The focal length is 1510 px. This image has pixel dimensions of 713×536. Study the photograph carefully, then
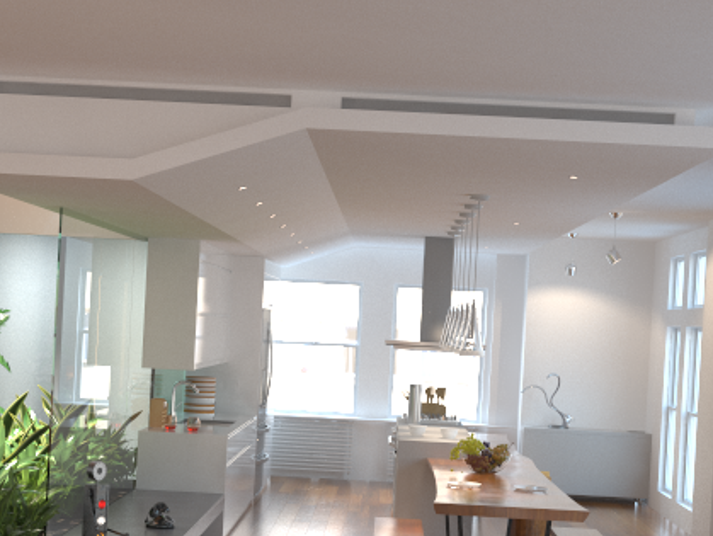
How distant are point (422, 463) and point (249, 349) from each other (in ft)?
9.41

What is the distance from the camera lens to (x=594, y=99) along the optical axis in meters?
6.48

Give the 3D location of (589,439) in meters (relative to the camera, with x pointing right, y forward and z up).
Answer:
(2.38, 15.33, -1.76)

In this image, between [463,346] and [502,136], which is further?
[463,346]

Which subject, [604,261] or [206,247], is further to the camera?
[604,261]

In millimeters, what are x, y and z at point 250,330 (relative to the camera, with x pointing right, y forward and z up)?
(-967, 13813, -580)

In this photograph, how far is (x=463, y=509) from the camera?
8540 millimetres

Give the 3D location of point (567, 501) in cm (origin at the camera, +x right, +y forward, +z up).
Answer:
(126, 898, -140)

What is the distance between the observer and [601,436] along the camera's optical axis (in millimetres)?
15328

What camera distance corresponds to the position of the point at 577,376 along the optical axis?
15774 mm

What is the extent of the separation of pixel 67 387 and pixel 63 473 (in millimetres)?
510

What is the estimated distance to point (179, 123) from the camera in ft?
21.8

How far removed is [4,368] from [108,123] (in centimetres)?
581

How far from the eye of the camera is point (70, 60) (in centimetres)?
617

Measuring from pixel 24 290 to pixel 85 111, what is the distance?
5.63 m

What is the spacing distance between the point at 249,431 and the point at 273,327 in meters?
2.26

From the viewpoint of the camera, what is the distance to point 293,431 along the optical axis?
16358mm

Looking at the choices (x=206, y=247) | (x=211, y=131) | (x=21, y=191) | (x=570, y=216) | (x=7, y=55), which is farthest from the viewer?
(x=206, y=247)

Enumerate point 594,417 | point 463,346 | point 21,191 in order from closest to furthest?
point 21,191
point 463,346
point 594,417

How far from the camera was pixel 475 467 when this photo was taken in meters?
10.4

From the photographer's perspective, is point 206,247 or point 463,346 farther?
point 206,247

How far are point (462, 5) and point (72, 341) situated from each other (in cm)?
472

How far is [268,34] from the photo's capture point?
5398mm
